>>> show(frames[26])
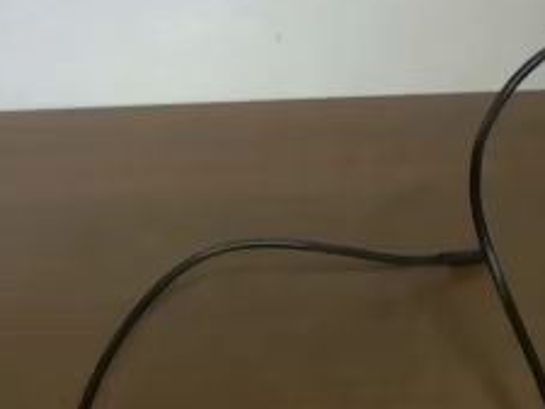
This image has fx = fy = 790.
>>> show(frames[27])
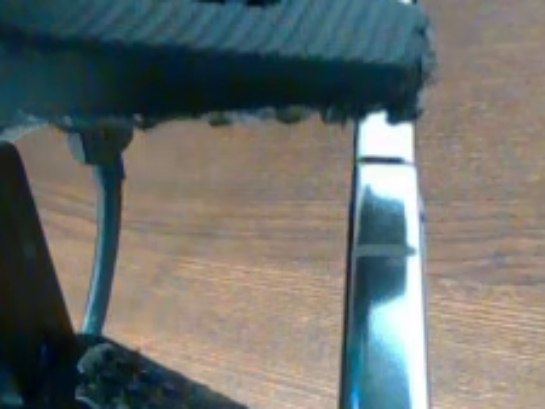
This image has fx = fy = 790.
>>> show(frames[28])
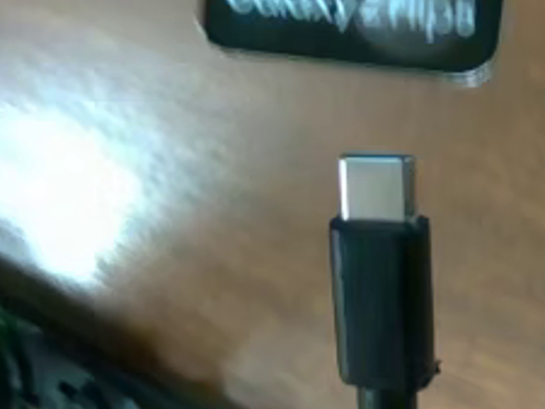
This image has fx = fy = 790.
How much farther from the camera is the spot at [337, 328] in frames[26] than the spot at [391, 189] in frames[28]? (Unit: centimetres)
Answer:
29.9 cm
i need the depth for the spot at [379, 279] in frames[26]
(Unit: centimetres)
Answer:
41.7 cm
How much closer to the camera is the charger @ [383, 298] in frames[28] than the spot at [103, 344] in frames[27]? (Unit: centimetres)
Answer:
8.5 cm
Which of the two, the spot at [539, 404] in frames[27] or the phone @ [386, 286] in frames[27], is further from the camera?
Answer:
The spot at [539, 404] in frames[27]
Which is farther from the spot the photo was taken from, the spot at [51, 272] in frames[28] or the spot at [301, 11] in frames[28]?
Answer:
The spot at [51, 272] in frames[28]
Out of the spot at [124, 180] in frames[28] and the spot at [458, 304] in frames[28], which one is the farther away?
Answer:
The spot at [124, 180] in frames[28]
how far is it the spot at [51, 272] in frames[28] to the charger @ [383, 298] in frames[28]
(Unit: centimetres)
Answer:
38.0 cm
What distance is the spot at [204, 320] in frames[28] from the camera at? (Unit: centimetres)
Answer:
39.5 cm
